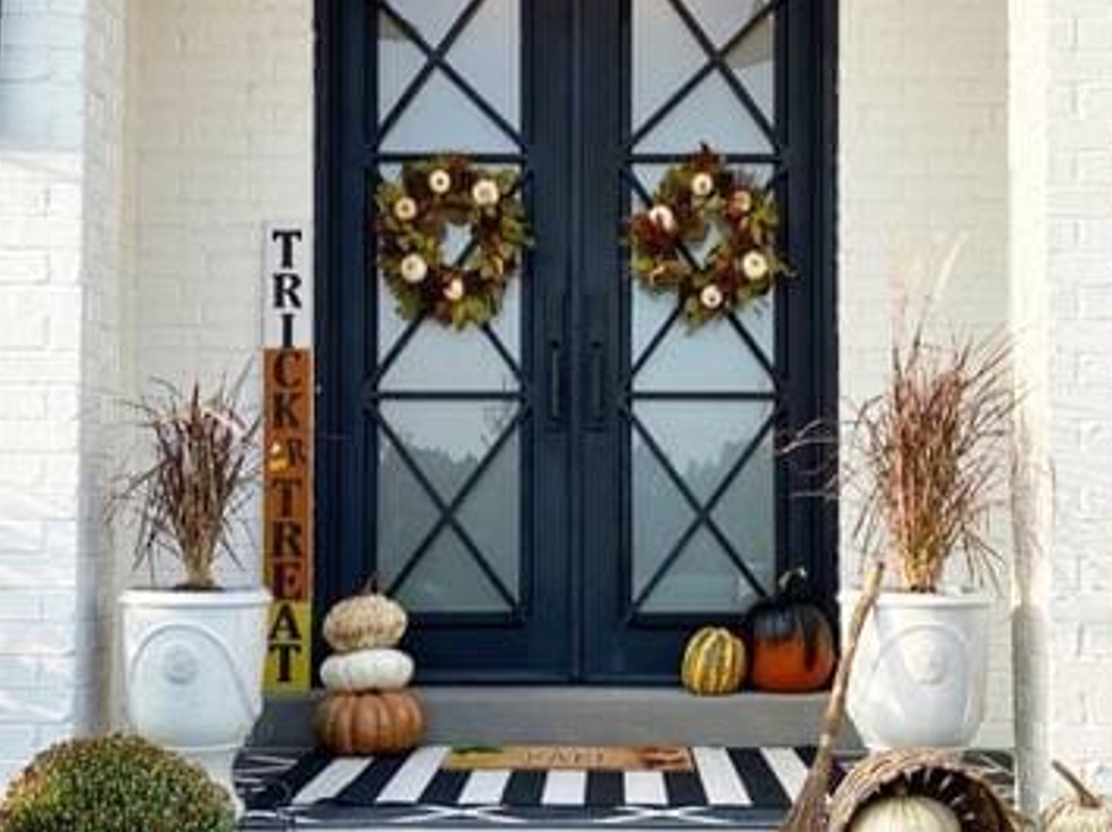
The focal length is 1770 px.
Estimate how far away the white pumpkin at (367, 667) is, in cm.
465.2
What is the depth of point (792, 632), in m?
4.88
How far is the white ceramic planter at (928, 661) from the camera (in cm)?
354.7
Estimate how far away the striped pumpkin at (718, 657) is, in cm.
487.1
